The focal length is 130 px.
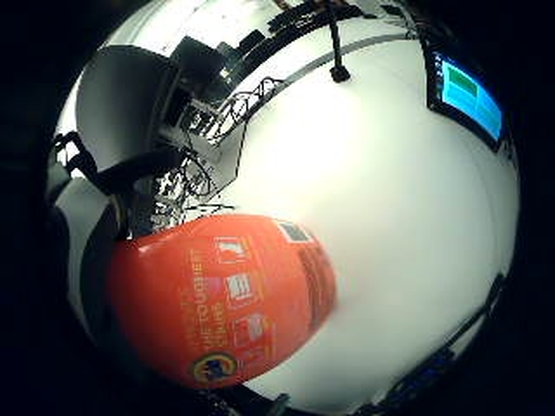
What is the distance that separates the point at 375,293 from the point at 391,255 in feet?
0.122

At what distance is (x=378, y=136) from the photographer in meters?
0.116

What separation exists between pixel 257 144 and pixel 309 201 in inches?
7.75

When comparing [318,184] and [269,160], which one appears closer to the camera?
[318,184]

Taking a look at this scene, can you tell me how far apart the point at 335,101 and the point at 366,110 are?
6.1 cm

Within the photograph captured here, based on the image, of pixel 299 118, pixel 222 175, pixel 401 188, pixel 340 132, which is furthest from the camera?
pixel 222 175

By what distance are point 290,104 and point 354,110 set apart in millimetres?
162

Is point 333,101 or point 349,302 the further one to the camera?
point 333,101

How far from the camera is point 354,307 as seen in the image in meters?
0.089

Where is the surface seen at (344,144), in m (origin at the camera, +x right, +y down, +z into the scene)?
(0.078, -0.069, 0.145)

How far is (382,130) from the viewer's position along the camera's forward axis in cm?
11.3

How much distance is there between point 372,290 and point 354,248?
4.3 centimetres

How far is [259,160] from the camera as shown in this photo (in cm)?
25.5

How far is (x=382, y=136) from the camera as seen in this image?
11.3 cm

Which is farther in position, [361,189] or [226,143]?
[226,143]

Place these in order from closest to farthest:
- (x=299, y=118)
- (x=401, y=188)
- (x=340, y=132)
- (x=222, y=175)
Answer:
1. (x=401, y=188)
2. (x=340, y=132)
3. (x=299, y=118)
4. (x=222, y=175)

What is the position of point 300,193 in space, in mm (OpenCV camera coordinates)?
(25, -9, 168)

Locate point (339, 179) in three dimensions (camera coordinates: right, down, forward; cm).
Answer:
(6.5, -2.4, 13.9)

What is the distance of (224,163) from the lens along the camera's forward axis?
13.60 inches

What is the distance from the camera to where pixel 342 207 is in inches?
5.06

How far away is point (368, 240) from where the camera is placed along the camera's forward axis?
103mm

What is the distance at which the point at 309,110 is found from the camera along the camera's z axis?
0.203 m

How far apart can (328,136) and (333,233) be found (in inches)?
5.05
